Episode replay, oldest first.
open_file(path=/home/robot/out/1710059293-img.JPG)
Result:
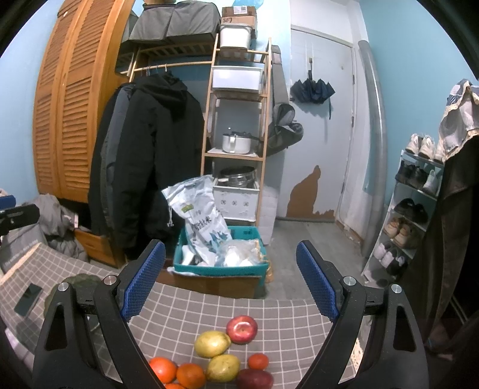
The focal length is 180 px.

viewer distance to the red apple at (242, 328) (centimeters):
33.2
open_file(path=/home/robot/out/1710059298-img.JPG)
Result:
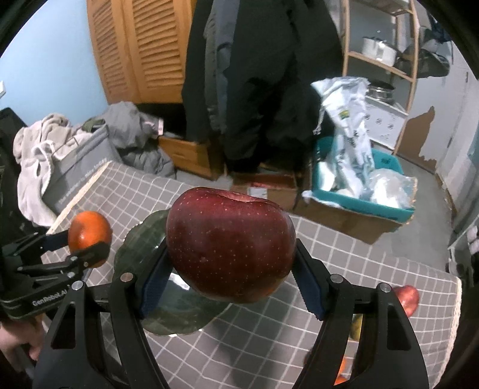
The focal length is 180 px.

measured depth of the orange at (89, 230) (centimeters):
14.6
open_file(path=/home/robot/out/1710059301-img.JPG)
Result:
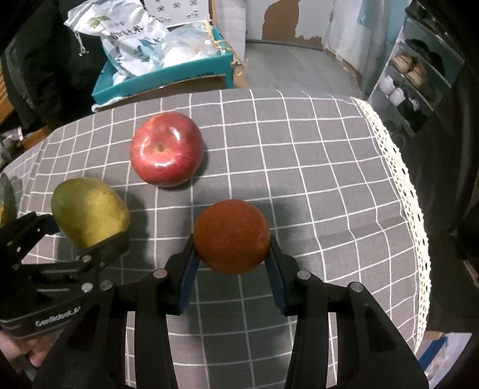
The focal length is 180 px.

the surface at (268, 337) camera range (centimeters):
13.0
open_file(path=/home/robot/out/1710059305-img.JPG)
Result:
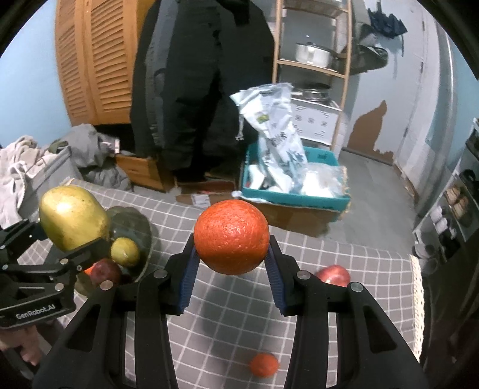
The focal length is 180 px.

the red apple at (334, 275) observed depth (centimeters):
27.0
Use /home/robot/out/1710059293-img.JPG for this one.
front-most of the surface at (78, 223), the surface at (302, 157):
surface at (78, 223)
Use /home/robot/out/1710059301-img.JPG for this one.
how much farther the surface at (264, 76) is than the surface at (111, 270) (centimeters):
73.2
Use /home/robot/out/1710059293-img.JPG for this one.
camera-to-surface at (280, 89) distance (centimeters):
83.2
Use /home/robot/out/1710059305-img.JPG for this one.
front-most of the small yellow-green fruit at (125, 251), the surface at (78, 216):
surface at (78, 216)
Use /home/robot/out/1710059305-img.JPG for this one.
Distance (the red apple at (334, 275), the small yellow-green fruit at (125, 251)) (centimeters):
39.3
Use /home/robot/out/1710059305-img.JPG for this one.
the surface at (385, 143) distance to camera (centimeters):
124.2
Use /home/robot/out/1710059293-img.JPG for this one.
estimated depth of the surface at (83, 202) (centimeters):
79.1
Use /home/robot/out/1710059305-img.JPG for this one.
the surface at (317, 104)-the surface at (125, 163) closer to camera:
surface at (317, 104)
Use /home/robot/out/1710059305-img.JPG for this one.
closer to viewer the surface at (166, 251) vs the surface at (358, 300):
surface at (358, 300)
